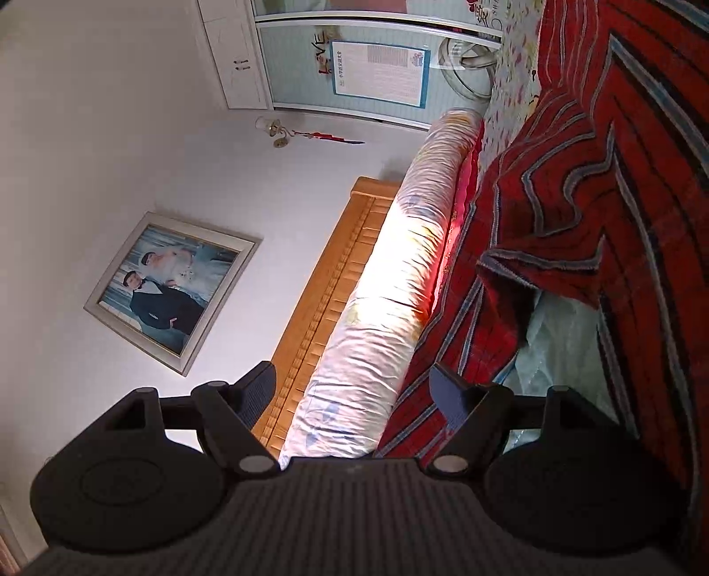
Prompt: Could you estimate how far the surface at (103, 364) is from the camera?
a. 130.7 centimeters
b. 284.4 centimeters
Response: a. 130.7 centimeters

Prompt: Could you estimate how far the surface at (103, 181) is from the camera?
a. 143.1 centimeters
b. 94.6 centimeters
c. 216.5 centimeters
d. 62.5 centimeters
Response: a. 143.1 centimeters

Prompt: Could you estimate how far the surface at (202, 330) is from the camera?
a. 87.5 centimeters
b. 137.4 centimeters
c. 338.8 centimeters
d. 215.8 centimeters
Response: b. 137.4 centimeters

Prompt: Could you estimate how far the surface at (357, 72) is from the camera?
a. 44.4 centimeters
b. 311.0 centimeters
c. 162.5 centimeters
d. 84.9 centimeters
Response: c. 162.5 centimeters

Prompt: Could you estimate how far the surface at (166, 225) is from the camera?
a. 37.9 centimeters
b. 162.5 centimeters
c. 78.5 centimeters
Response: b. 162.5 centimeters

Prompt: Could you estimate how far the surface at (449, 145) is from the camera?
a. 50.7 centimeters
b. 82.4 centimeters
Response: b. 82.4 centimeters

